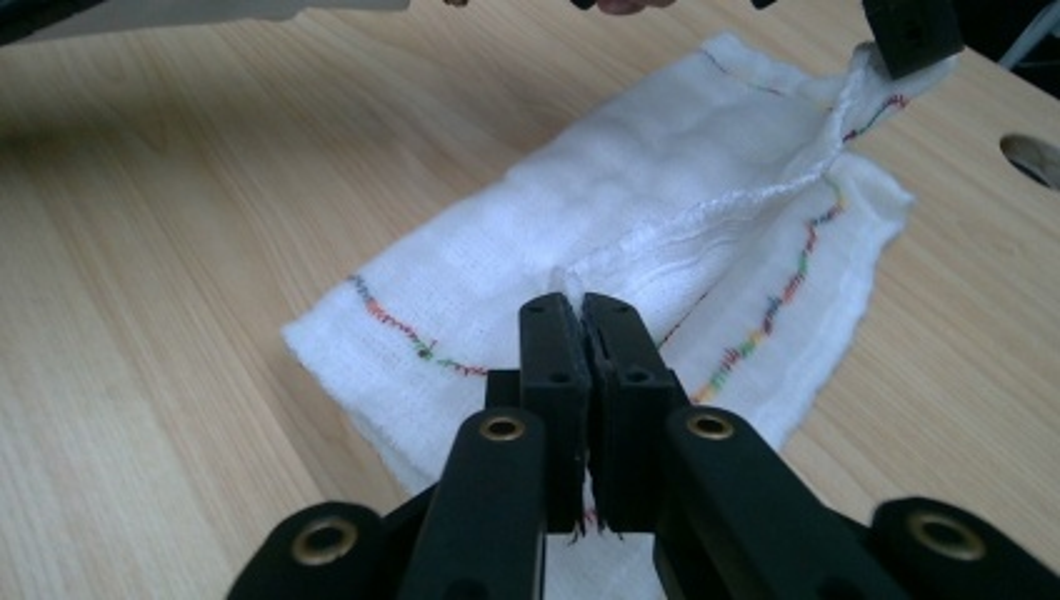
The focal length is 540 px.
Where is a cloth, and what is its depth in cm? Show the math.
Location: (668, 186)
Endpoints: (568, 128), (778, 444)
Size in pixels = √((778 − 568)² + (444 − 128)²) = 379 px
Actual size ≈ 15.7 cm
Depth = focal length × actual size ÷ size in pixels = 540 × 15.7 ÷ 379 = 22.4 cm
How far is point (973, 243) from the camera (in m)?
0.262
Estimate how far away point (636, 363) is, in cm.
8.3
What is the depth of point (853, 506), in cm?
17.8
